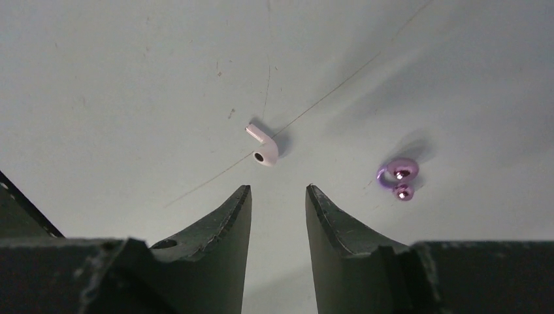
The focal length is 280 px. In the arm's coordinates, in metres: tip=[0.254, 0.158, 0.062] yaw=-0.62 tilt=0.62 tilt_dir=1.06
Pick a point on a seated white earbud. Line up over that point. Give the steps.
Seated white earbud: pixel (266, 154)
Where the gripper would land: (284, 164)
Error right in the picture ≈ -0.012 m
Error up in the picture ≈ 0.007 m
Picture right, in the arm's axes = (cos(yaw), sin(yaw)) = (cos(-0.62), sin(-0.62)) = (0.814, -0.581)
Picture up, in the arm's axes = (-sin(yaw), cos(yaw)) = (0.581, 0.814)
Move = error right × picture right + error up × picture up = -0.012 × (0.814, -0.581) + 0.007 × (0.581, 0.814) = (-0.006, 0.013) m
Target = tip + move = (0.254, 0.158) + (-0.006, 0.013) = (0.248, 0.171) m
Distance to move = √((-0.006)² + 0.013²) = 0.014 m
Lined up before moving (within 0.02 m)? 0.014 < 0.02, so yes
